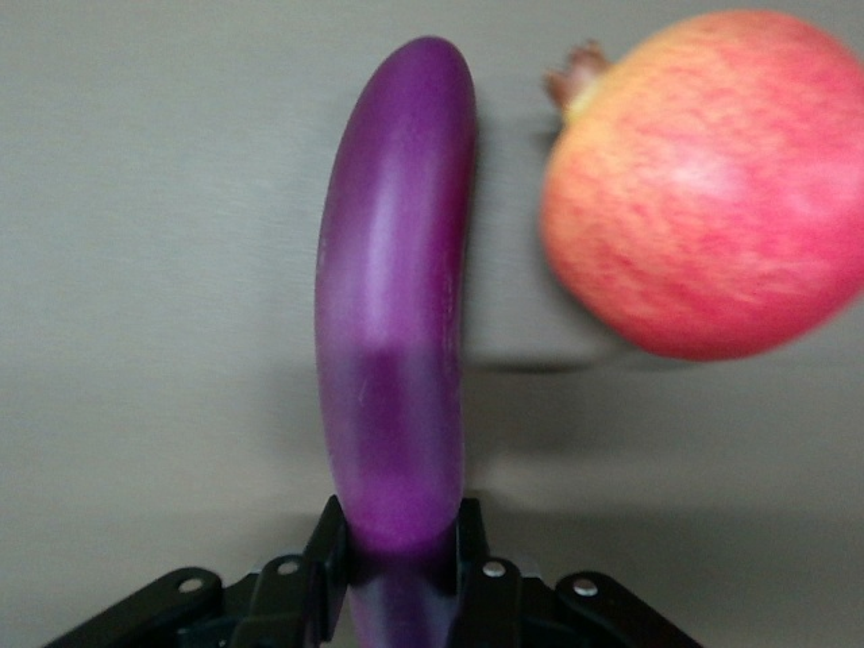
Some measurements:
Q: How much is the width of the purple eggplant at (392, 246), in centimetres? Format: JSON
A: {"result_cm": 3.4}
Q: Please estimate the real-world length of the purple eggplant at (392, 246), taking its longest visible dimension. Give it in centimetres. Format: JSON
A: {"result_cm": 12.5}
